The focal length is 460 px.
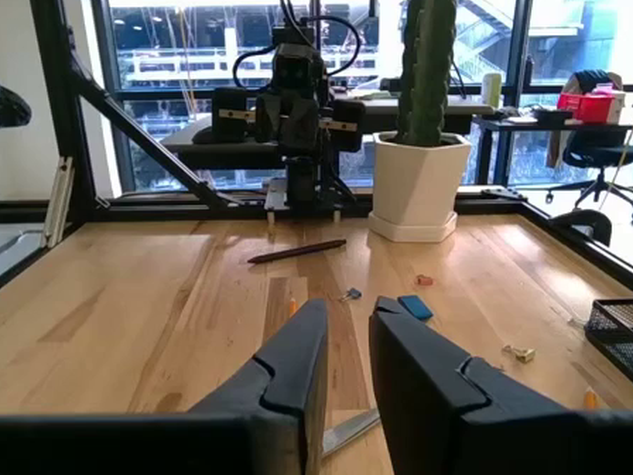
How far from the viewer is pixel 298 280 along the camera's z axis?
0.555 meters

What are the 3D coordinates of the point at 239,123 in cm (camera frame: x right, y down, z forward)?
(-9.6, -14.2, 57.3)

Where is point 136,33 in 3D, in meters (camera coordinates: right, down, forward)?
(-1.261, -1.427, 3.193)

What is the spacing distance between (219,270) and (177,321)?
12.4cm

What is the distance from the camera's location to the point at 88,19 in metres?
2.916

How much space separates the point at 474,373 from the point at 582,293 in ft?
1.771

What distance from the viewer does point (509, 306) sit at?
1.635ft

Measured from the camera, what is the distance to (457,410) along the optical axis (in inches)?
2.33

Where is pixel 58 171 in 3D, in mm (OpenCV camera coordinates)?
(-402, -102, 708)

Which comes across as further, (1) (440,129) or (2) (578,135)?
(2) (578,135)

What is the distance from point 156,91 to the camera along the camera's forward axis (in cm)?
333.2

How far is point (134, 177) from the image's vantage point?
3.266m

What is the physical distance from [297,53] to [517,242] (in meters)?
0.409

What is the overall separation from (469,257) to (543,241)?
14.1 cm

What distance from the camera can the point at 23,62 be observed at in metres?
2.754

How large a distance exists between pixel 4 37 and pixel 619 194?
4.322 metres

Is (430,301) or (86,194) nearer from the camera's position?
(430,301)

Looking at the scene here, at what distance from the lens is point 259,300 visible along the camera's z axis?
0.509m

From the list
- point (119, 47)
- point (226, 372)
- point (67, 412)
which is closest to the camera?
point (67, 412)

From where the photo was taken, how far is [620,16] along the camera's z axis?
3276 mm

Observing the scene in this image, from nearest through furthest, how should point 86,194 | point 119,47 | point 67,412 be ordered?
1. point 67,412
2. point 86,194
3. point 119,47

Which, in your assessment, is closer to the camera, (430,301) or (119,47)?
(430,301)

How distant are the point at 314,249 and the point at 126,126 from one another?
14.46 inches
